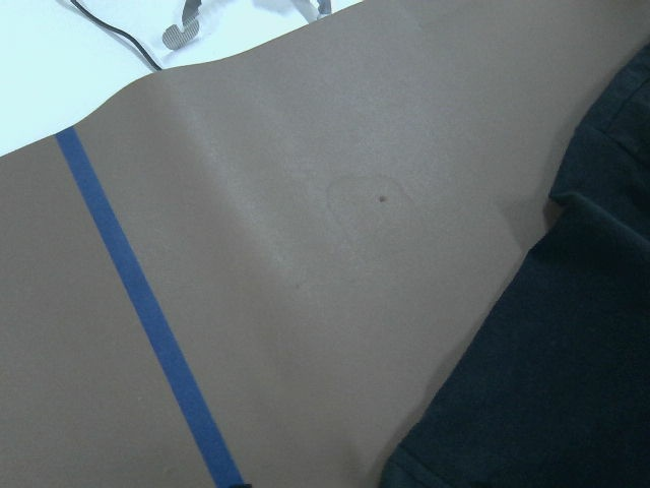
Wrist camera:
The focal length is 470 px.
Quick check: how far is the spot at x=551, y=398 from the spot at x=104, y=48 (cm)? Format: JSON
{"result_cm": 40.6}
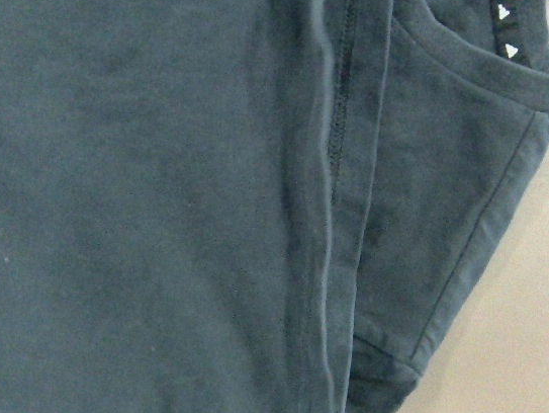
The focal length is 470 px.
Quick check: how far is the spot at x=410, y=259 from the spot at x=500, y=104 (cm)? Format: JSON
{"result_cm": 8.0}
